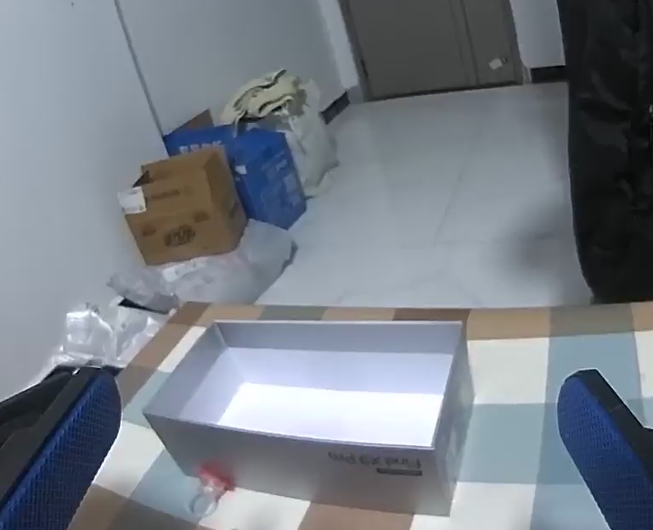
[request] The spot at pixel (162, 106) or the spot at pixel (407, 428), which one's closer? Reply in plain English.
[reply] Measured from the camera, the closer of the spot at pixel (407, 428) and the spot at pixel (162, 106) is the spot at pixel (407, 428).
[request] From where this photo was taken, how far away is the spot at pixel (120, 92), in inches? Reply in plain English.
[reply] The depth of the spot at pixel (120, 92) is 51.0 in.
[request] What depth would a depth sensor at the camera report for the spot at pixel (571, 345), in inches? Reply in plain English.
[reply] The spot at pixel (571, 345) appears at a camera distance of 13.1 in.
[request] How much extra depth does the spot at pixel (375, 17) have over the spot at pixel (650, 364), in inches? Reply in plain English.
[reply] From the camera, the spot at pixel (375, 17) is more distant than the spot at pixel (650, 364) by 82.3 in.
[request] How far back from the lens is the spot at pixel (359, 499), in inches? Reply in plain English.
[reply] The spot at pixel (359, 499) appears at a camera distance of 10.6 in.
